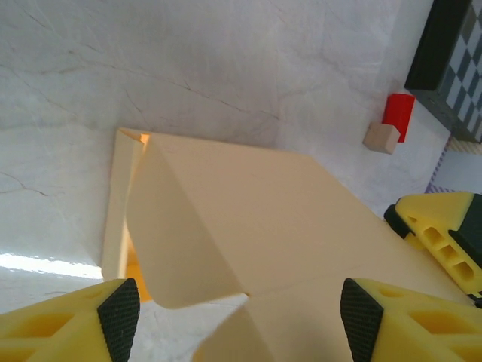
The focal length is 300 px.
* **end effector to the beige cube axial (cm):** 29
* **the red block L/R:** right
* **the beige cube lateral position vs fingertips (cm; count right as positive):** 18
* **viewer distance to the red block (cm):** 39
